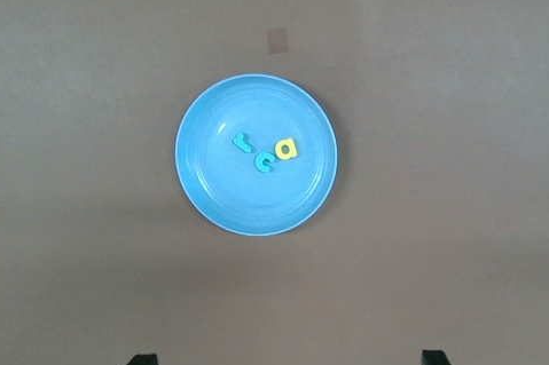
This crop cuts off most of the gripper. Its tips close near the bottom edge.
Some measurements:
What is the forward (approach-axis) distance from the jaw tips to the blue plate at x=213, y=190?
a) 6.3 in
b) 15.9 in
c) 10.0 in
Answer:
b
how far left or right do the fingers have to go to be in line with the blue plate at x=213, y=190
a) 5.0 in left
b) 5.0 in right
Answer:
a
To aim straight at the blue plate at x=213, y=190, how far up or down in the gripper frame should the gripper travel?
a) 1.3 in down
b) 1.3 in up
Answer:
b
